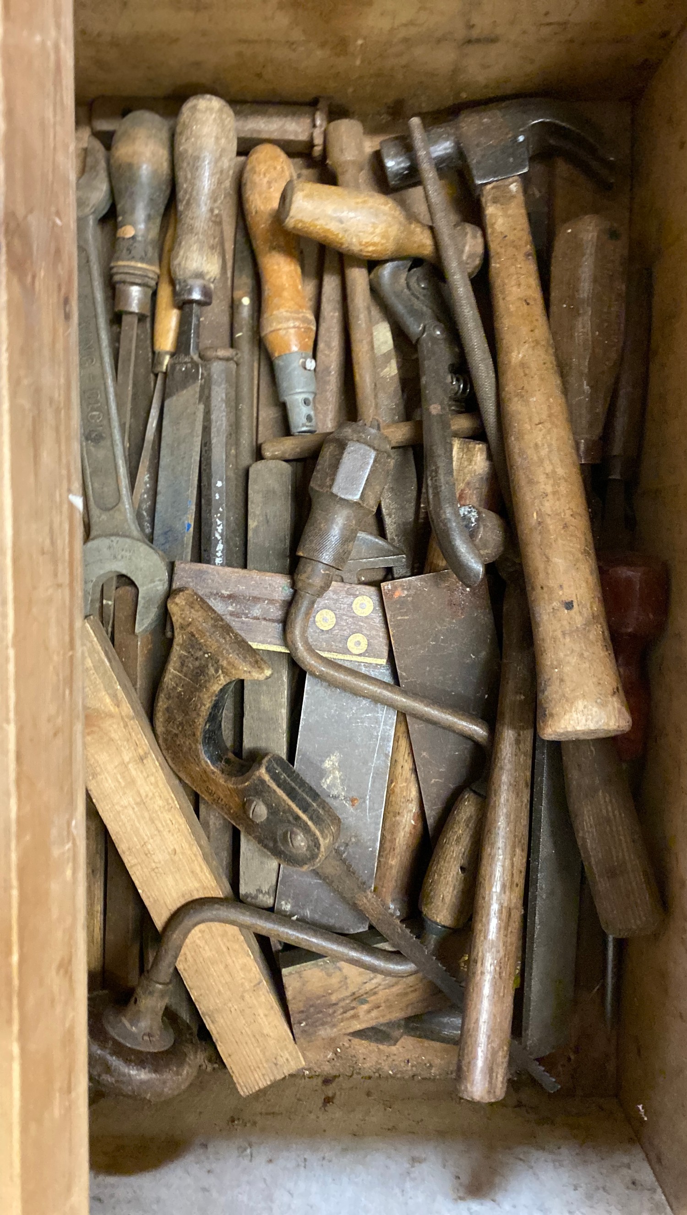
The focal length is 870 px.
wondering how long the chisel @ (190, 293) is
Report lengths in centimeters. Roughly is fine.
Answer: 24 centimeters.
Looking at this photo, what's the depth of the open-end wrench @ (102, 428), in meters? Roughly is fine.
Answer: 0.44 meters.
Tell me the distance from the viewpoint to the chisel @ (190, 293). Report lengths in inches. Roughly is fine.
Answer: 17 inches.
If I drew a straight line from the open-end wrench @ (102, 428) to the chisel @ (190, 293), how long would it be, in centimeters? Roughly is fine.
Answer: 8 centimeters.
